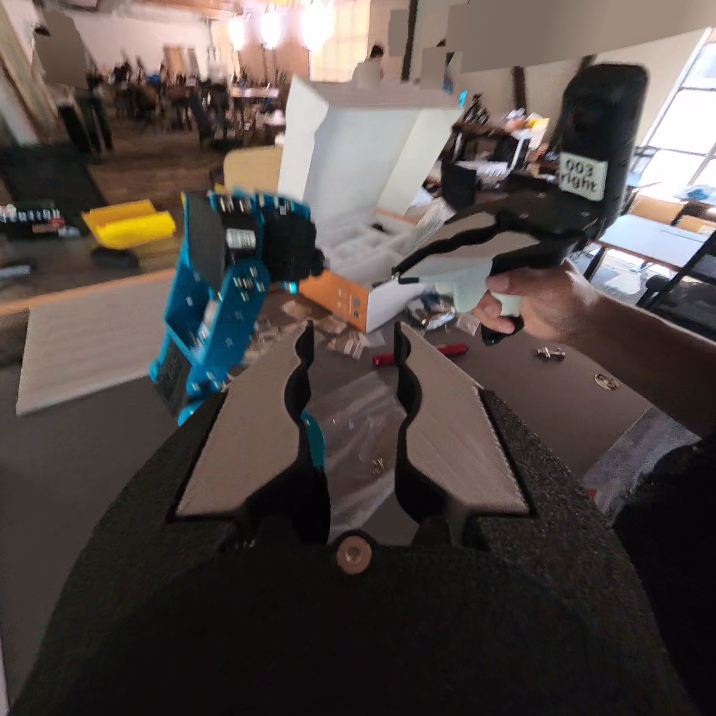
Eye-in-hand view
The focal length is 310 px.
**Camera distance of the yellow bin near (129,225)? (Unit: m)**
Around 1.316 metres.

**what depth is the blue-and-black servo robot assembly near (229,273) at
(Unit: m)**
Roughly 0.168 metres from the viewpoint.

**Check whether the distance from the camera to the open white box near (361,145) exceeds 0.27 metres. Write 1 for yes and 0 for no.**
1

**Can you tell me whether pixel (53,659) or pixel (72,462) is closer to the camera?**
Pixel (53,659), it seems.

